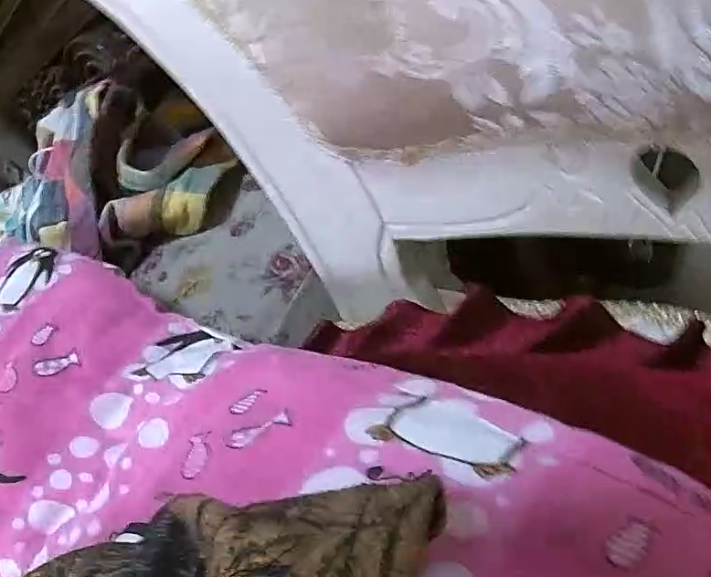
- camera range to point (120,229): 0.336 metres
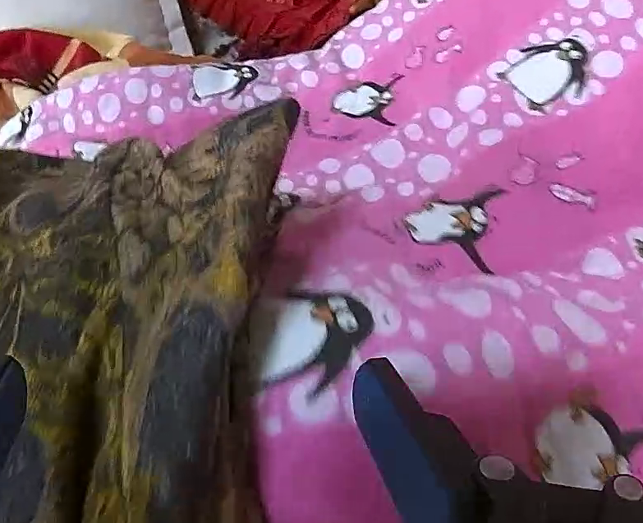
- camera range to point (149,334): 0.145 metres
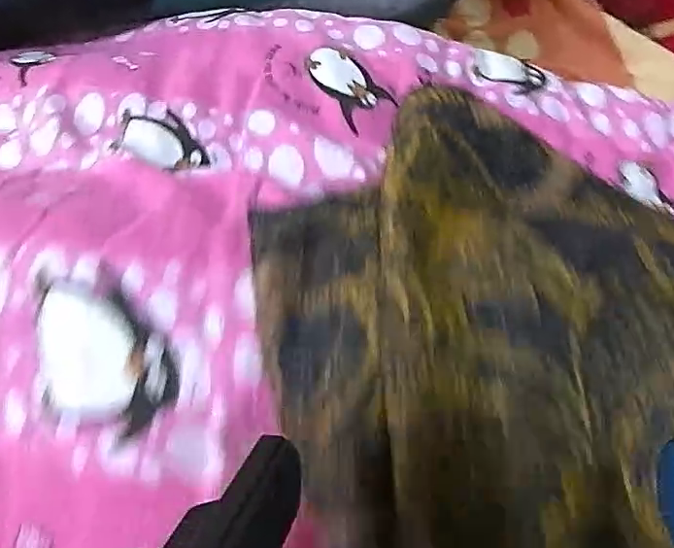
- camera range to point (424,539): 0.126 metres
